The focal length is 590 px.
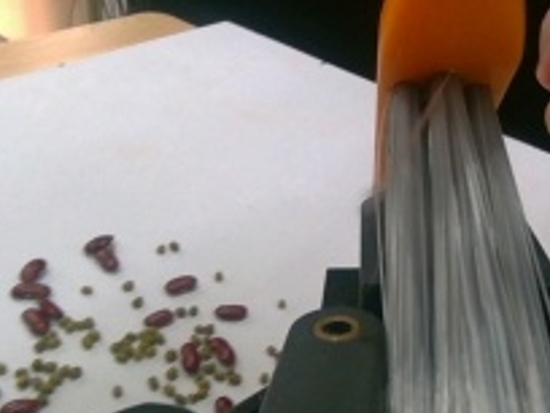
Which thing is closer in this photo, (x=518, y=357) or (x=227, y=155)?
(x=518, y=357)

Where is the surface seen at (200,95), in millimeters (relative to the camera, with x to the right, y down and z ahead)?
(-58, -89, 496)

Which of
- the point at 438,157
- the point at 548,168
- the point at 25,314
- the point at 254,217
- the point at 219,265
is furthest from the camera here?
the point at 548,168

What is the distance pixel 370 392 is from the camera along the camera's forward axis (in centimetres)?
6.2

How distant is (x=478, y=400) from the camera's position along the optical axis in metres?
0.062

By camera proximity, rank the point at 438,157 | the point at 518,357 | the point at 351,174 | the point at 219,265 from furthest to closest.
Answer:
the point at 351,174
the point at 219,265
the point at 438,157
the point at 518,357

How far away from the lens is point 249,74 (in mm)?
541

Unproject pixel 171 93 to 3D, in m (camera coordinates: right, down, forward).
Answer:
(-0.080, -0.090, 0.493)

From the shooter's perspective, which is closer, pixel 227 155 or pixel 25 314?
pixel 25 314

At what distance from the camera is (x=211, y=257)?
1.086 feet

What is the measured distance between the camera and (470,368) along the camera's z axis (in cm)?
6.6

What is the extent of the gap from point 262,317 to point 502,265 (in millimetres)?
228

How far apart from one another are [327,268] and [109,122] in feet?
0.684

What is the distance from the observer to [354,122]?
484 mm

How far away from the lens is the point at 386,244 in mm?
86

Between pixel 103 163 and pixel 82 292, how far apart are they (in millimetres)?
121

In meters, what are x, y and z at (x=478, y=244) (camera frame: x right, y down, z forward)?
(0.029, 0.005, 0.079)

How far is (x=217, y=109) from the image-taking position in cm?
47.8

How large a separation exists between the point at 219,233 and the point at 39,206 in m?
0.101

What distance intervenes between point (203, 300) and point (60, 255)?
0.261 ft

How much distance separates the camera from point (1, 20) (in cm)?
187.0

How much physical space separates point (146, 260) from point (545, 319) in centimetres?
27.3

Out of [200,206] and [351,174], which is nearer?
[200,206]
